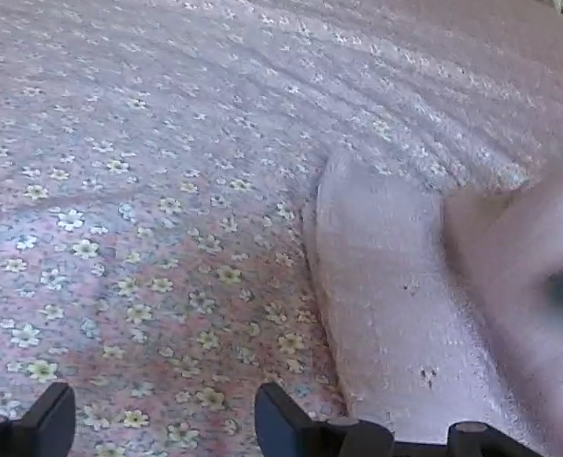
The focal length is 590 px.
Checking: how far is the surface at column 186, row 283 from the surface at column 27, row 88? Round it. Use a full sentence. The 3D distance between the surface at column 186, row 283 and the surface at column 27, row 88 comes to 0.19 m.
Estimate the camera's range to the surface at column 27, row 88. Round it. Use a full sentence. Along the camera's viewing axis, the surface at column 27, row 88 is 0.35 m out.
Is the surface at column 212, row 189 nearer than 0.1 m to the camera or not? no
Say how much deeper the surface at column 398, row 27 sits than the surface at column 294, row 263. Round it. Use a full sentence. Behind the surface at column 294, row 263, at a greater camera distance, sits the surface at column 398, row 27, by 0.32 m.
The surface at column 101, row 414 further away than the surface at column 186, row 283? no
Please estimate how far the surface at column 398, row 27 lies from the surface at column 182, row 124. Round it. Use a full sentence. In the real scene, the surface at column 398, row 27 and the surface at column 182, row 124 are separated by 0.36 m, point to point.
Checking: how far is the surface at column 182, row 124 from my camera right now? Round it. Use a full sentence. Along the camera's viewing axis, the surface at column 182, row 124 is 0.36 m out.
